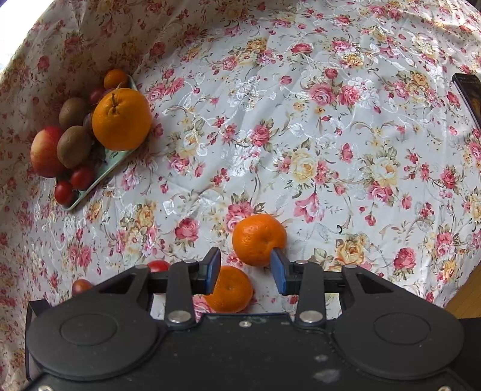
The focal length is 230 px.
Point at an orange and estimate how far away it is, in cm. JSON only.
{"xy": [258, 234], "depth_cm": 16.4}
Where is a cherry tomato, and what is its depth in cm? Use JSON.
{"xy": [64, 194], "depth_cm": 22.5}
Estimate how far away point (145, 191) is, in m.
0.223
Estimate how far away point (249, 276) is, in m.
0.189
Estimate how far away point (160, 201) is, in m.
0.219
